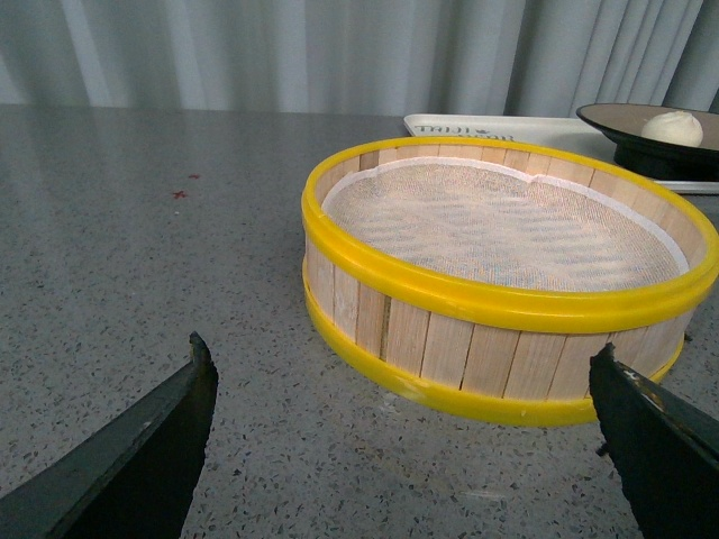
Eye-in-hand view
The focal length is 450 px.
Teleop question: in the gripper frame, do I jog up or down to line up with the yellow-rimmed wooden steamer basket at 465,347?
down

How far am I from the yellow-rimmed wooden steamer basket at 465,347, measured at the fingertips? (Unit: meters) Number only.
0.087

